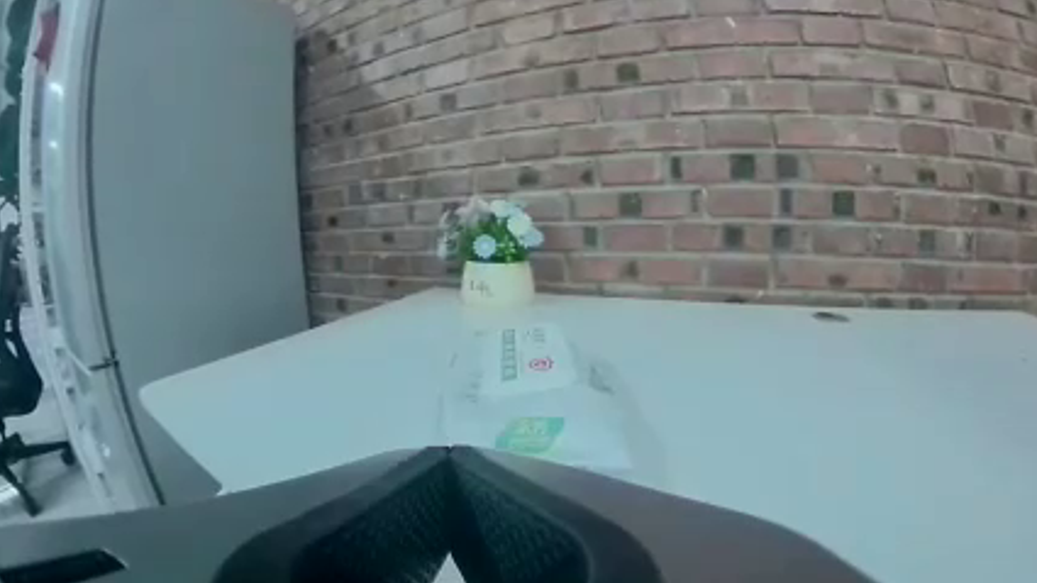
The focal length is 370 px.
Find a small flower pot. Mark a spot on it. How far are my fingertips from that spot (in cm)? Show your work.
Where the fingertips would meet: pixel (443, 435), depth ≈ 10.7 cm
Small flower pot: pixel (494, 279), depth ≈ 58.9 cm
Ahead = object depth - fingertip depth = 58.9 - 10.7 = 48.2 cm
Right of the fingertips ≈ 5.2 cm
Down from the fingertips ≈ -2.5 cm
Straight-line distance = √(ahead² + right² + down²) = √(48.2² + 5.2² + (-2.5)²) = 48.5 cm
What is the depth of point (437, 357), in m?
0.412
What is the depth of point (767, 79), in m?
0.469
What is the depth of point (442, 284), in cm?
80.1
